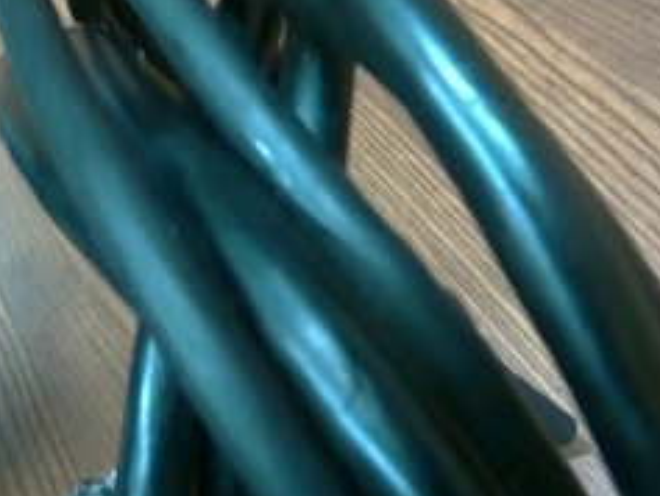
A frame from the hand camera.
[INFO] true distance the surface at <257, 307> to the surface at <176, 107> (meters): 0.021
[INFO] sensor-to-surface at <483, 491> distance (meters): 0.072
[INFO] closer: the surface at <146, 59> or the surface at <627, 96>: surface at <146, 59>
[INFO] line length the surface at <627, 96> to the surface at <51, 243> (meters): 0.279
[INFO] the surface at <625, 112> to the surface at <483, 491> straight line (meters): 0.346
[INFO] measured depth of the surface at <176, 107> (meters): 0.080
